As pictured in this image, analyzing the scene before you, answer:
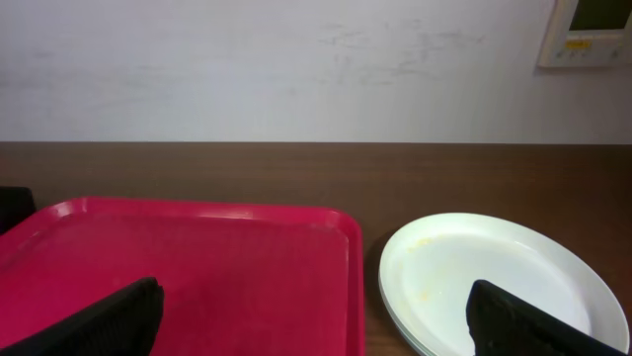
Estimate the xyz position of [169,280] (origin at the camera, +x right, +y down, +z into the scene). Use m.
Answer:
(-0.144, 0.104, 0.320)

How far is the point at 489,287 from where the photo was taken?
85 mm

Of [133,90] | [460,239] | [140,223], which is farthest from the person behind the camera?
[133,90]

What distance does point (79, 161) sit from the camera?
577mm

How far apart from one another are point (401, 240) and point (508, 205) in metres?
0.20

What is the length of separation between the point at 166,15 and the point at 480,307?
0.62 m

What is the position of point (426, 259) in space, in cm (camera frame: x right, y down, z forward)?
(11.6, 8.5, 32.7)

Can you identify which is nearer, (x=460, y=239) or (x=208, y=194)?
(x=460, y=239)

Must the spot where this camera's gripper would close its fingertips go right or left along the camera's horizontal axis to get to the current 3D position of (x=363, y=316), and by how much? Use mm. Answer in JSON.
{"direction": "right", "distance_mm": 41}

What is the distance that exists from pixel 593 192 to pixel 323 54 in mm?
457

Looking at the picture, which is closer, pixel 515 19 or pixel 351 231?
pixel 351 231

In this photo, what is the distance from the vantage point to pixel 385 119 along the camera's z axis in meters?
0.60

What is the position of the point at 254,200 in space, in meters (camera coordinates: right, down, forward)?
(-0.083, 0.033, 0.451)

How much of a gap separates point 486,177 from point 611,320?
0.904 feet

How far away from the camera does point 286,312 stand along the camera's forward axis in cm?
28.3

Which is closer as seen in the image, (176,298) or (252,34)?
(176,298)

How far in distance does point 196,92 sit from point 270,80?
144 millimetres

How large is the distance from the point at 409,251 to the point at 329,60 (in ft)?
1.19

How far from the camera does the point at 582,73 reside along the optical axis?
0.54 metres

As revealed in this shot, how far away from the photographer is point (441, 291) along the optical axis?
293 mm

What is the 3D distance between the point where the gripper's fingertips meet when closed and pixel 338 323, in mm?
201

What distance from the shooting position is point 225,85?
0.59 meters

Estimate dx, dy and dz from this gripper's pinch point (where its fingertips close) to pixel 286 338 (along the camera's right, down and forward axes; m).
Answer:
(-0.021, 0.098, 0.167)

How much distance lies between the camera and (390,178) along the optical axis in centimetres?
49.7

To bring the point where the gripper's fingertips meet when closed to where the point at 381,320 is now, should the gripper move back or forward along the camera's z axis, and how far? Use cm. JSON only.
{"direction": "forward", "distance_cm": 18.2}

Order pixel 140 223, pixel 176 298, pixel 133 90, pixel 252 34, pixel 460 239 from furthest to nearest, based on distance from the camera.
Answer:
pixel 133 90 > pixel 252 34 > pixel 140 223 > pixel 460 239 > pixel 176 298

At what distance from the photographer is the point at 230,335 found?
0.869 feet
